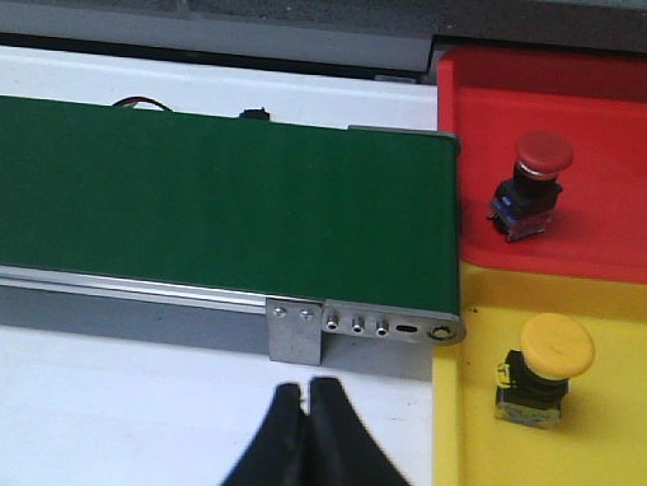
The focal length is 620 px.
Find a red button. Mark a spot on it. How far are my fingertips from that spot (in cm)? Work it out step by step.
Where the fingertips would meet: pixel (320, 430), depth ≈ 11.7 cm
Red button: pixel (543, 152), depth ≈ 41.6 cm
Forward = object depth - fingertip depth = 41.6 - 11.7 = 29.9 cm
Right of the fingertips ≈ 15.5 cm
Down from the fingertips ≈ -10.2 cm
Total distance = sqrt(forward^2 + right^2 + down^2) = sqrt(29.9^2 + 15.5^2 + (-10.2)^2) = 35.2 cm
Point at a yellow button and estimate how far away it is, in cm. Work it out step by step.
Location: (557, 349)
Edge pixels: (521, 346), (592, 346)
Span in pixels = 592 - 521 = 71 px
Physical span ≈ 3.6 cm
Distance = focal length * physical span / span in pixels = 620 * 3.6 / 71 = 31.4 cm
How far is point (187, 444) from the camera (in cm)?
37.1
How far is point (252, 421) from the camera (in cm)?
38.1
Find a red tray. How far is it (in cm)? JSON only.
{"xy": [633, 219], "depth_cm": 47.9}
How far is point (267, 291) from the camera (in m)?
0.357
